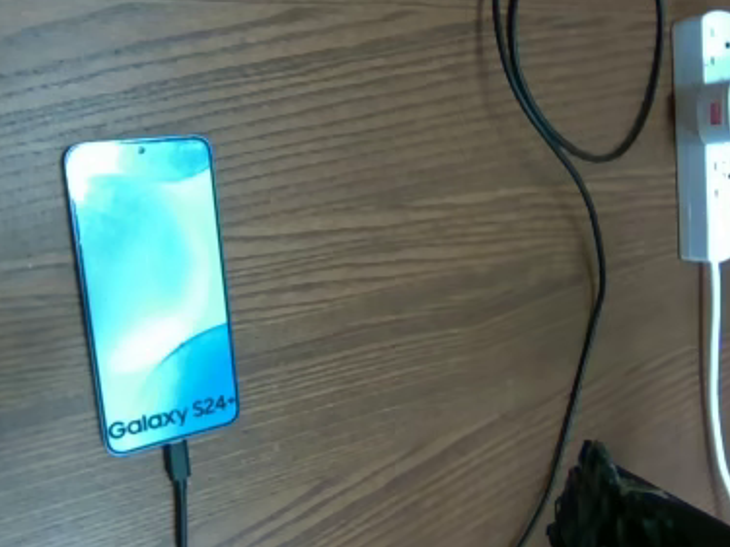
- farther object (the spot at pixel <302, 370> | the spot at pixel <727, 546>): The spot at pixel <302, 370>
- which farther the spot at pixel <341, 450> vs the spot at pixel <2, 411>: The spot at pixel <341, 450>
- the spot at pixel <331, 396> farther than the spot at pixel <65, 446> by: 9.3 cm
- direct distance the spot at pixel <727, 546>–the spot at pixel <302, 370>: 31.6 cm
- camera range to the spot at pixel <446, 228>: 43.6 cm
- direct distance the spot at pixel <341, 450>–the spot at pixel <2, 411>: 20.3 cm
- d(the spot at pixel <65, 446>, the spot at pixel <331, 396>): 15.9 cm
